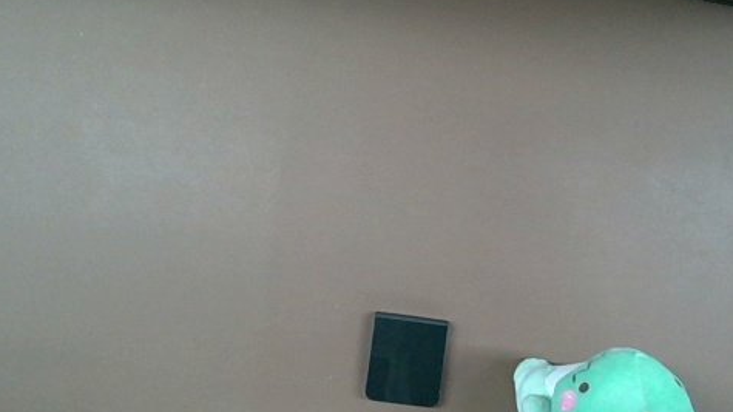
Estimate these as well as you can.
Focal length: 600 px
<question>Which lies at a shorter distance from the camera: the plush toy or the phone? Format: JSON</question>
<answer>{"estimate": "plush toy"}</answer>
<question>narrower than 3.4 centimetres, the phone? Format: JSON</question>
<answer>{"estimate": false}</answer>
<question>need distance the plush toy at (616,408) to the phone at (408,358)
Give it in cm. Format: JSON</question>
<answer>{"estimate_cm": 22.0}</answer>
